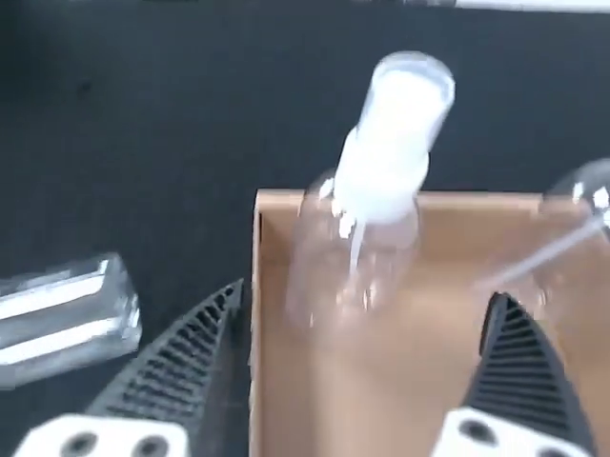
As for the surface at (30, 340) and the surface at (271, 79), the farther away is the surface at (271, 79).
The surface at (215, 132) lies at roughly 0.266 meters from the camera.
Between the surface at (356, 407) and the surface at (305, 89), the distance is 0.197 meters.
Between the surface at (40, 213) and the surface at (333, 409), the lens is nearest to the surface at (333, 409).
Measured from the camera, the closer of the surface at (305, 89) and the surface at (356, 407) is the surface at (356, 407).
